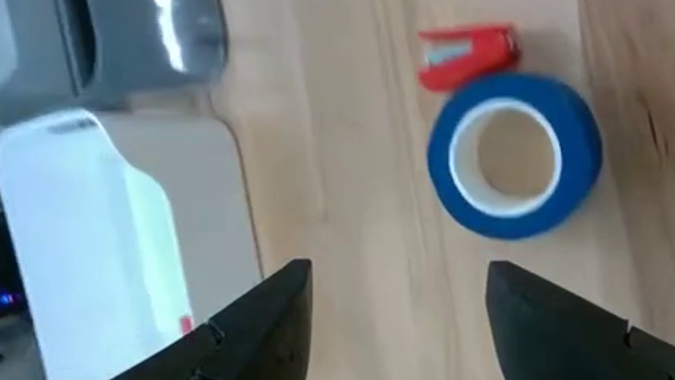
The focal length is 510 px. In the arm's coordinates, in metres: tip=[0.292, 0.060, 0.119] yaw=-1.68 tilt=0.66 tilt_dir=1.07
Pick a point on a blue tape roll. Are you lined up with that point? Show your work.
Blue tape roll: pixel (502, 216)
Spot straight below the gripper: (539, 234)
Offset right in the picture ≈ -0.014 m
Offset up in the picture ≈ 0.006 m
Picture right, in the arm's axes = (cos(yaw), sin(yaw)) = (cos(-1.68), sin(-1.68)) = (-0.109, -0.994)
Picture up, in the arm's axes = (-sin(yaw), cos(yaw)) = (0.994, -0.109)
Move = offset right · picture right + offset up · picture up = -0.014 · (-0.109, -0.994) + 0.006 · (0.994, -0.109) = (0.007, 0.013) m
Target = tip + move = (0.292, 0.060) + (0.007, 0.013) = (0.299, 0.073) m
Length of the move = √(0.007² + 0.013²) = 0.015 m
Lined up (within 0.02 m)? 0.015 < 0.02, so yes
